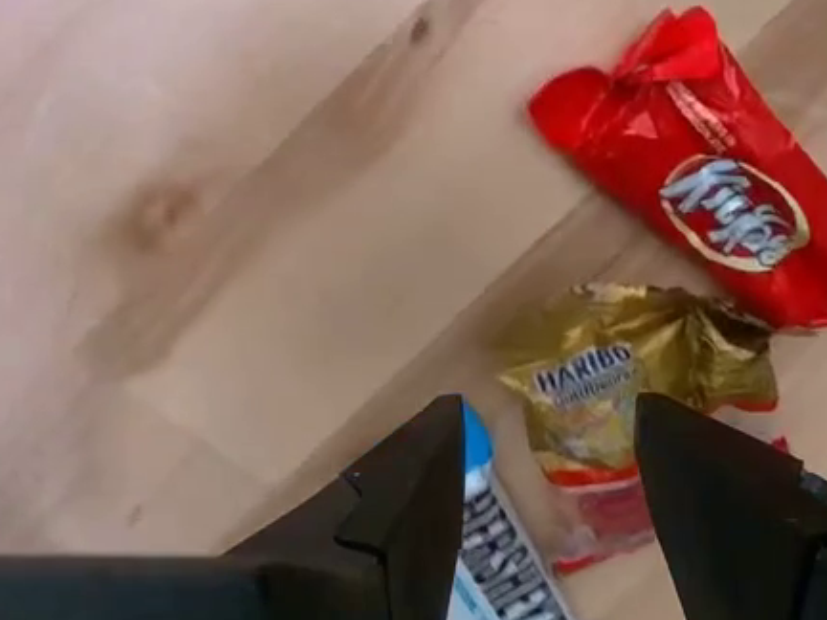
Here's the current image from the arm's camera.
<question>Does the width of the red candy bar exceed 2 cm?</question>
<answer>yes</answer>
